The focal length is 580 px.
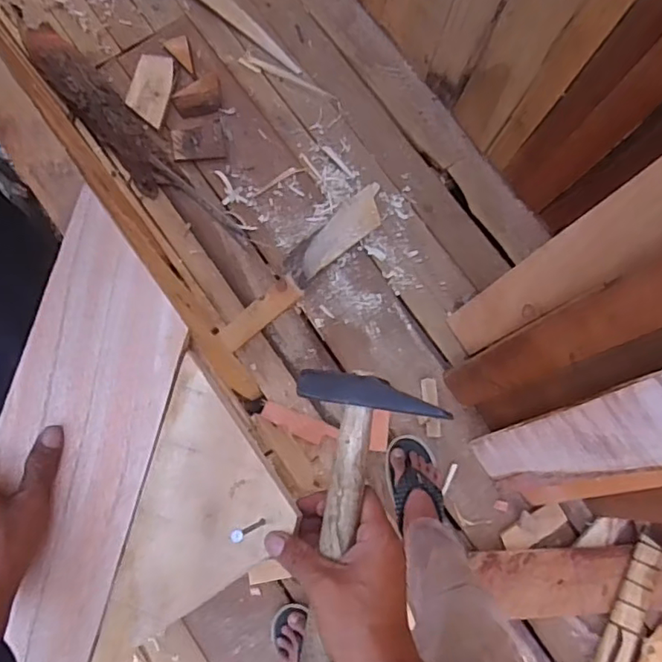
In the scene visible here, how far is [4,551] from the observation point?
1.257ft

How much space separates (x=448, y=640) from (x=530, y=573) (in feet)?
1.745

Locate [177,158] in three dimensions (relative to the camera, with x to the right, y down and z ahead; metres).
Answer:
(-0.342, -0.384, 1.281)

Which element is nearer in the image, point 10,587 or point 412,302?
point 10,587

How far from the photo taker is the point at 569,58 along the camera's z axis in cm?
97.1

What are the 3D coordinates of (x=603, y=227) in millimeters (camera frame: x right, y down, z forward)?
(358, -136, 763)

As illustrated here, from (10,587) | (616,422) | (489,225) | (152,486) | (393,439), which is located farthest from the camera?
(489,225)

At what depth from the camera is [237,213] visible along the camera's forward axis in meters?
1.277

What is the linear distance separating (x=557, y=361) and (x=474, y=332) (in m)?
0.305

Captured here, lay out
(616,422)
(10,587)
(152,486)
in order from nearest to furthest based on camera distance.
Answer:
(10,587), (152,486), (616,422)

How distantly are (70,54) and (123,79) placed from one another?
0.403 ft

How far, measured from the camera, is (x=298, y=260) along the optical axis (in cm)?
125.6

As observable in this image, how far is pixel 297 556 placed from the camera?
1.326 ft

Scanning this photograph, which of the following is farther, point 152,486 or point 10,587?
point 152,486

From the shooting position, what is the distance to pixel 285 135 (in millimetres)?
1325

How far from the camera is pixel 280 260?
1.265 meters

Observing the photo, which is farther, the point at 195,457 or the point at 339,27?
the point at 339,27

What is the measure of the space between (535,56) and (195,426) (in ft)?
3.089

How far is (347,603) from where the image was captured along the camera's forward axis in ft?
1.213

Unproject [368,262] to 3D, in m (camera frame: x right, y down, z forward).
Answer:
(0.082, -0.152, 1.274)

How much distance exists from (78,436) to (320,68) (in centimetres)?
117.2

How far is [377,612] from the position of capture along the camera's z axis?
368 mm

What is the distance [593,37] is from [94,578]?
993mm
